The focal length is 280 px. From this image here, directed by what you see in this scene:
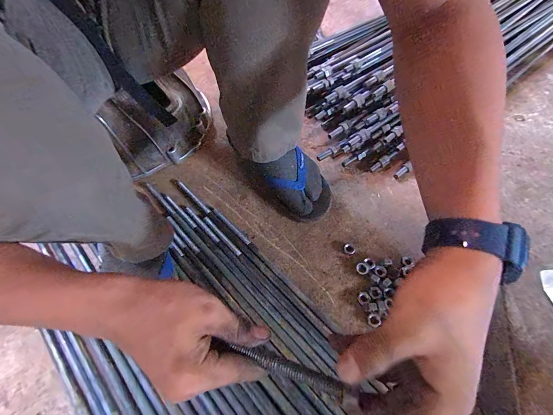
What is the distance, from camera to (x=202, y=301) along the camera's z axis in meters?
0.21

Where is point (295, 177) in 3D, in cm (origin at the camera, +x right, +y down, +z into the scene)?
(3.3, -5.4, 49.8)

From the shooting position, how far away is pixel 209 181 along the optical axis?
1.827 ft

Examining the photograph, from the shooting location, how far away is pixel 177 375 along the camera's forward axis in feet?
0.59

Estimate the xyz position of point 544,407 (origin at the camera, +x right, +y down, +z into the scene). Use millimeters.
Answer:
(337, 251, 347)

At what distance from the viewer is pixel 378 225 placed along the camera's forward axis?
49.5 cm

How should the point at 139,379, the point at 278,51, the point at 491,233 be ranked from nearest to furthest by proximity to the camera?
the point at 491,233
the point at 278,51
the point at 139,379

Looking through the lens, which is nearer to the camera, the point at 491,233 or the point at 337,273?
the point at 491,233

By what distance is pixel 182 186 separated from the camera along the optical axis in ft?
1.79

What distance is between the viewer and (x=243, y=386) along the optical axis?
14.51 inches

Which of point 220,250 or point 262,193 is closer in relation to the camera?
point 220,250

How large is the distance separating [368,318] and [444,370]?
261 mm

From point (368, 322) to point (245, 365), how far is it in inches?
10.24

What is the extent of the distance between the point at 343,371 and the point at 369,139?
0.45 m

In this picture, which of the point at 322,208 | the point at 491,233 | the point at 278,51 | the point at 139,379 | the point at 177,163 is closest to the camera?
the point at 491,233

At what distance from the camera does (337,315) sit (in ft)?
1.39

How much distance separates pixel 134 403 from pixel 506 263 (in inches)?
17.74

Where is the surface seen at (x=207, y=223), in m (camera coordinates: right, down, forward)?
(-0.125, 0.029, 0.502)

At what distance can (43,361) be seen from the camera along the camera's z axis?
15.93 inches

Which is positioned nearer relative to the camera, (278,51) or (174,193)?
(278,51)

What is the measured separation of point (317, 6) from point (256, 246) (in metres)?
0.34

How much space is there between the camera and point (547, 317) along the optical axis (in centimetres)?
40.1
